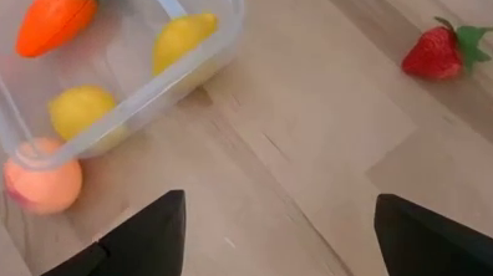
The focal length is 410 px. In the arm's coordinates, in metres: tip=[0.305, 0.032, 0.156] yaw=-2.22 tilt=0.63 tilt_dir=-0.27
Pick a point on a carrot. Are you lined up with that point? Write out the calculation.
Carrot: pixel (56, 14)
Spot straight below the gripper: (320, 223)
Gap right in the picture ~ -0.177 m
Gap up in the picture ~ 0.148 m
Picture right, in the arm's axes = (cos(yaw), sin(yaw)) = (cos(-2.22), sin(-2.22)) = (-0.605, -0.797)
Picture up, in the arm's axes = (-sin(yaw), cos(yaw)) = (0.797, -0.605)
Move = gap right * picture right + gap up * picture up = -0.177 * (-0.605, -0.797) + 0.148 * (0.797, -0.605) = (0.225, 0.052) m
Goal = tip + move = (0.305, 0.032) + (0.225, 0.052) = (0.530, 0.084) m
Distance to move = sqrt(0.225**2 + 0.052**2) = 0.231 m
Lined up (within 0.02 m)? 0.231 >= 0.02, so no
